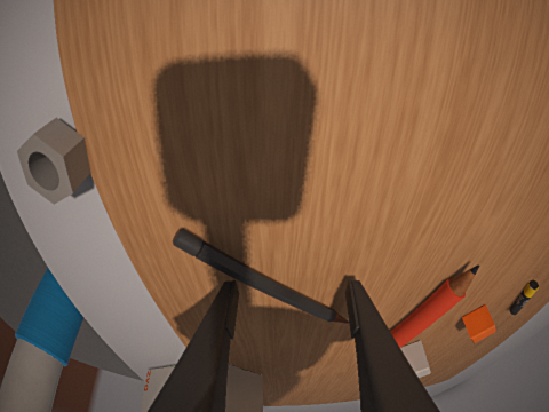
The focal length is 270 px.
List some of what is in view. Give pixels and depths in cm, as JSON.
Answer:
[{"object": "cube", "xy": [479, 324], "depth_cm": 15.2}, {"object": "nut", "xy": [62, 153], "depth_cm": 6.8}, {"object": "pencil", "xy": [252, 276], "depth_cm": 11.4}, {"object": "marker", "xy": [434, 307], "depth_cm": 13.0}, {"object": "battery", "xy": [524, 296], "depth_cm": 14.8}, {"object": "block", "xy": [416, 357], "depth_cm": 17.8}]

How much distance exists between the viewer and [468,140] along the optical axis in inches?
3.03

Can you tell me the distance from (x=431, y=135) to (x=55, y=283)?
0.445 m

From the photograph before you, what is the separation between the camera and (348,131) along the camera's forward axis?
7.8 cm

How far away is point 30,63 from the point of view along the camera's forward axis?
0.060 metres

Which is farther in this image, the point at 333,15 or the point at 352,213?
the point at 352,213

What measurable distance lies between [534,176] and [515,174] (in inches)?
0.66

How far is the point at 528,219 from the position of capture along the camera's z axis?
0.101m

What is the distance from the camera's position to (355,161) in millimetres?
85

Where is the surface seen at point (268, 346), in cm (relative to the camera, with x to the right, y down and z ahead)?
(-0.6, 10.2, 17.9)

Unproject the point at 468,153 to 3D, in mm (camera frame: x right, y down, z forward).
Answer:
(71, -19, 80)

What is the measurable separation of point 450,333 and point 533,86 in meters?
0.217

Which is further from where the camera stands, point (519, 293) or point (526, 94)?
point (519, 293)

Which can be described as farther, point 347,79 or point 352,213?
point 352,213

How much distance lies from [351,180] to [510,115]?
69 millimetres

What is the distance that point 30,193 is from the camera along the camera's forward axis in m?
0.096

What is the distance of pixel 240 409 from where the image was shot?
186mm

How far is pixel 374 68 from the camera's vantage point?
0.214 ft
